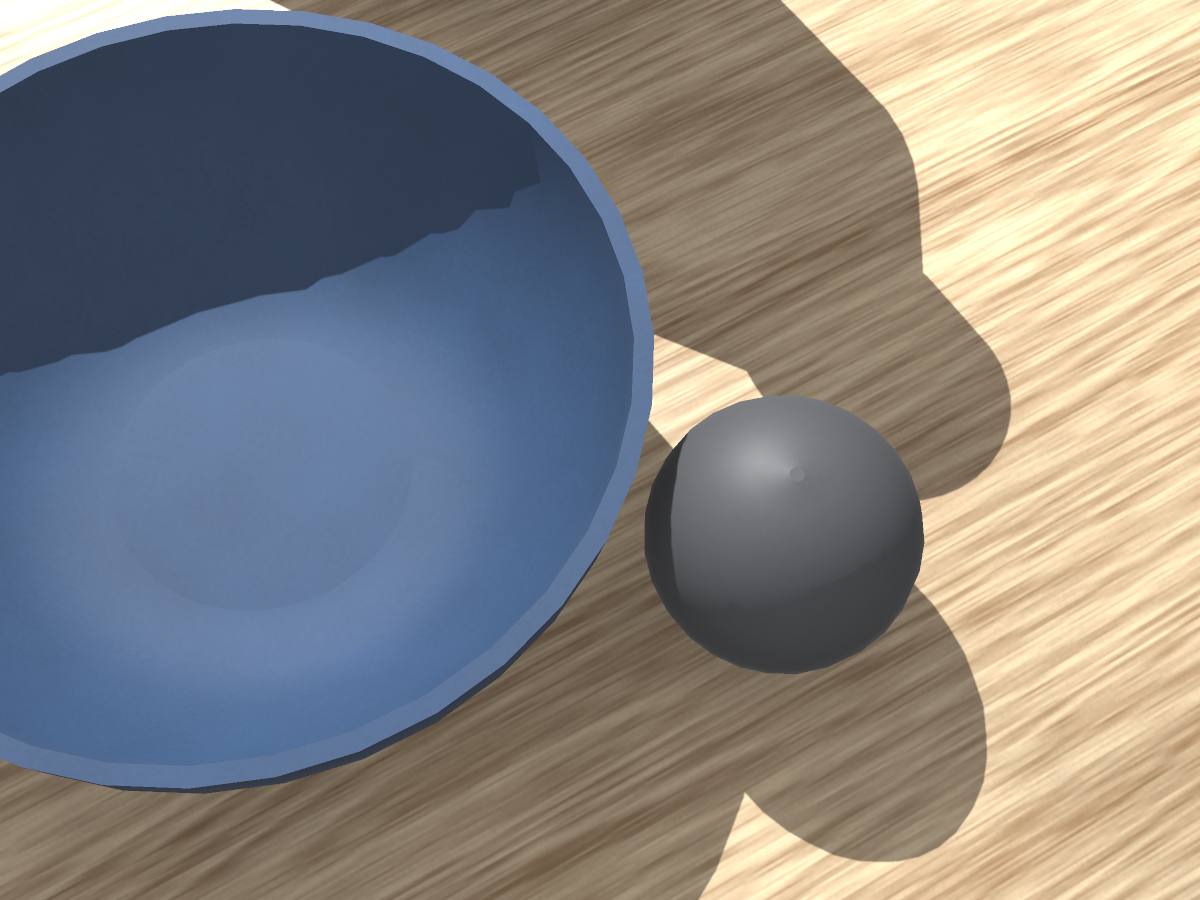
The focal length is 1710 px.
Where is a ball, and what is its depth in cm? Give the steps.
Pixel: (783, 534)
Edges: (645, 534), (923, 534)
Size in the image = 923 - 645 = 278 px
True size ≈ 4.1 cm
Depth = focal length × true size / size in the image = 1710 × 4.1 / 278 = 25.2 cm
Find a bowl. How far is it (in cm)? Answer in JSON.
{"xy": [292, 394], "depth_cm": 29.5}
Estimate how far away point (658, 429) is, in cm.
29.6
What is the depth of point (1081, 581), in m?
0.28
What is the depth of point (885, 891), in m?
0.26
